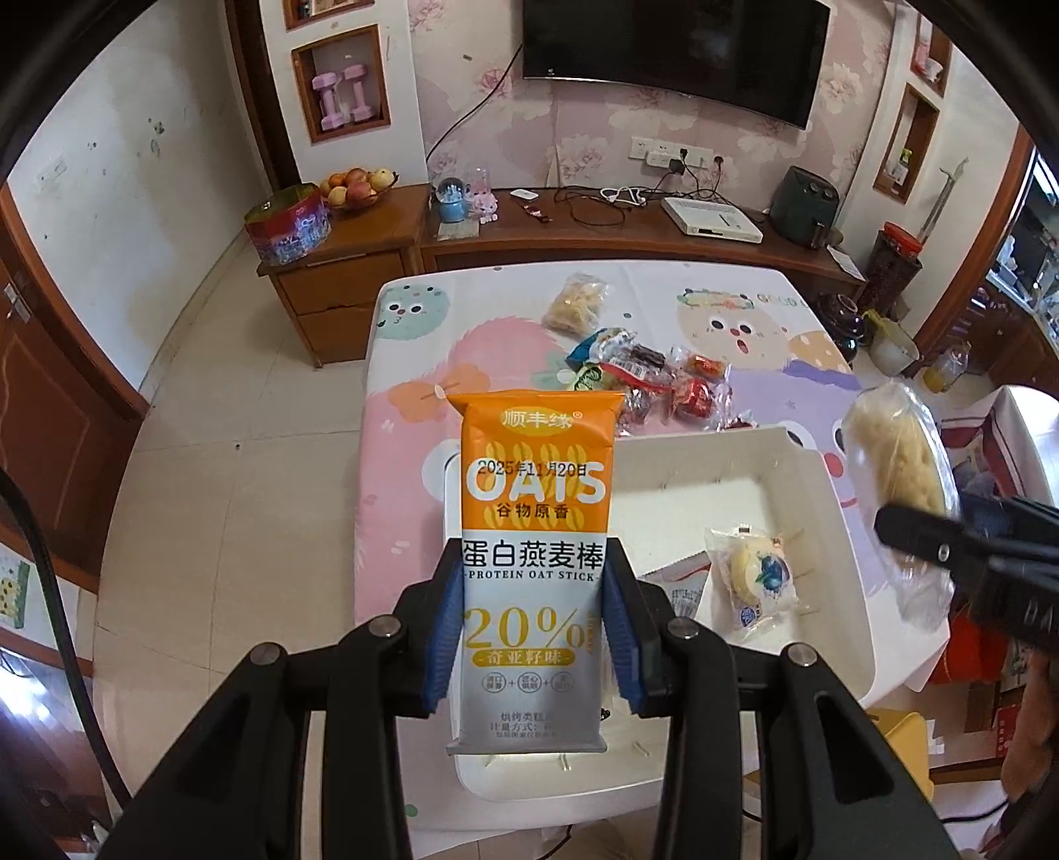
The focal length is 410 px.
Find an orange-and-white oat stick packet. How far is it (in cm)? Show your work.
Position in the image: (535, 569)
Opposite edges: (463, 572), (602, 572)
Size in the image = 602 − 463 = 139 px
True size ≈ 3.7 cm
Distance = focal length × true size / size in the image = 410 × 3.7 / 139 = 10.9 cm
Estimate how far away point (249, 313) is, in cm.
153.0
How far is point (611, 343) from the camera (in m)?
0.418
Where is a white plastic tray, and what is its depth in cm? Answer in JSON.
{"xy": [841, 530], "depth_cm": 25.3}
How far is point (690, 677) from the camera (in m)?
0.060
